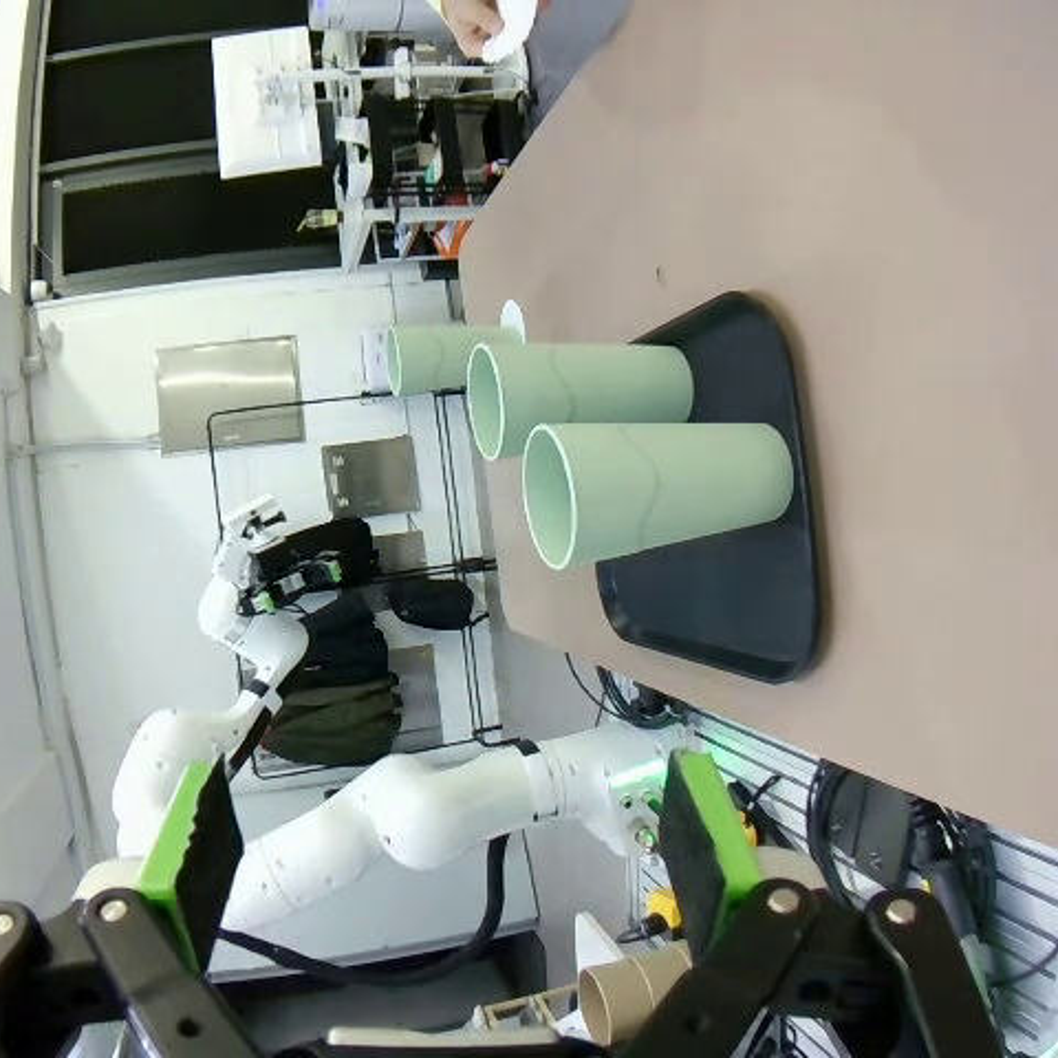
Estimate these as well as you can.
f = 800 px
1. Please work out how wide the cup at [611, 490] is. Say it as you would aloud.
three inches
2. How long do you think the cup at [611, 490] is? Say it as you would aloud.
seven inches
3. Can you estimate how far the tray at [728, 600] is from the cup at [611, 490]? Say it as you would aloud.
eight inches
